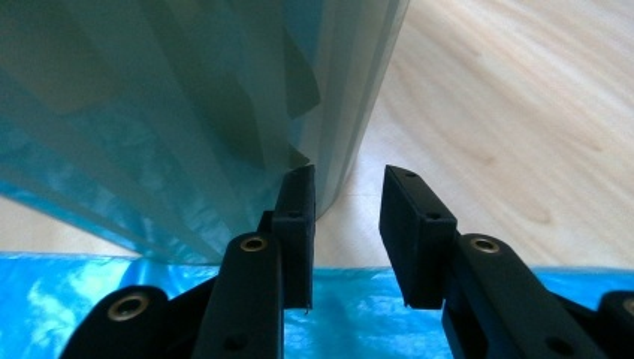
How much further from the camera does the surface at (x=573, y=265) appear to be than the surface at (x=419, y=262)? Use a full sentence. In this image, the surface at (x=573, y=265) is behind the surface at (x=419, y=262) by roughly 8.0 centimetres.
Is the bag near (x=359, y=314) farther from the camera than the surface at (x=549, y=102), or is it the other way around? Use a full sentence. For the bag near (x=359, y=314) versus the surface at (x=549, y=102), the deeper object is the surface at (x=549, y=102).
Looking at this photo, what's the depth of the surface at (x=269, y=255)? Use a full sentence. The estimated depth of the surface at (x=269, y=255) from the camera is 6.6 centimetres.
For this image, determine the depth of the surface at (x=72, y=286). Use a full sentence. The surface at (x=72, y=286) sits 15.1 centimetres from the camera.
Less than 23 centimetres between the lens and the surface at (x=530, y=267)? yes
